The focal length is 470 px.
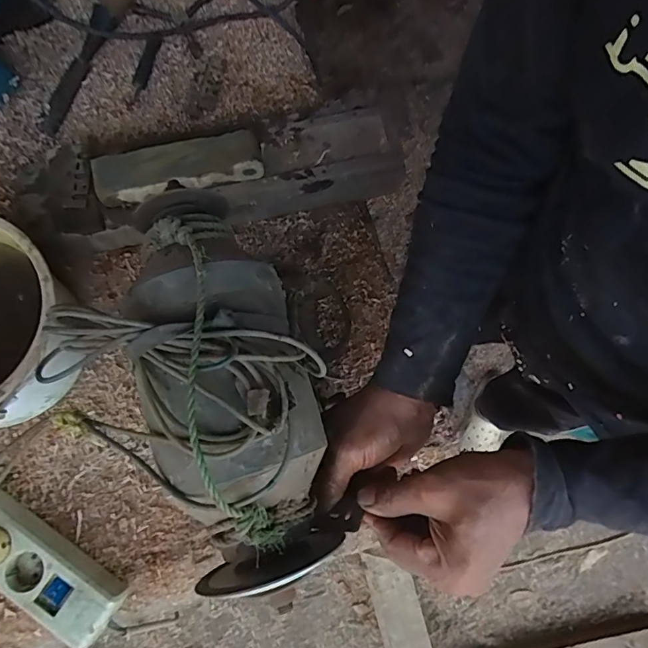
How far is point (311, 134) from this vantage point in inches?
22.56

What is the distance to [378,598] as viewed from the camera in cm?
120.4

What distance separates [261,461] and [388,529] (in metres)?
0.117

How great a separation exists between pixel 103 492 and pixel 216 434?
0.994ft

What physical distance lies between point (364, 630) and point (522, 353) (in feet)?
3.465

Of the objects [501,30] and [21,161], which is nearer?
[501,30]

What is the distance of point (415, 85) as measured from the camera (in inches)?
60.82

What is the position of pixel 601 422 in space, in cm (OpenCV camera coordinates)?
(27.5, 9.8, 45.6)

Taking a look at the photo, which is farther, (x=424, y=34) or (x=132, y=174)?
(x=424, y=34)

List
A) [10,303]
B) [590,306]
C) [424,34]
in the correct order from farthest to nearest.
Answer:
[424,34]
[10,303]
[590,306]

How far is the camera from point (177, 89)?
25.55 inches

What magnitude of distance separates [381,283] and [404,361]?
0.229 meters

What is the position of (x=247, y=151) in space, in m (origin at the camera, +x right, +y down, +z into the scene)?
(-0.088, -0.200, 0.544)

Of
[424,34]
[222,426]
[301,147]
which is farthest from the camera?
[424,34]

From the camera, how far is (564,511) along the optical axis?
0.995ft

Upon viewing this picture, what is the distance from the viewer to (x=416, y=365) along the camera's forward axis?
38.8cm

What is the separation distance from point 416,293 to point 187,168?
1.003 feet

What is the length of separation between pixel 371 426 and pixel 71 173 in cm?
45.3

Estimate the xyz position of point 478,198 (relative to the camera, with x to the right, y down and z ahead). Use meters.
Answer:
(0.129, -0.104, 0.387)

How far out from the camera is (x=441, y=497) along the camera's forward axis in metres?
0.324

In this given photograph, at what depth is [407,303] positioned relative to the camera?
0.409 meters

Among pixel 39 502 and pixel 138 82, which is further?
pixel 138 82

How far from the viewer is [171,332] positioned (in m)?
0.319
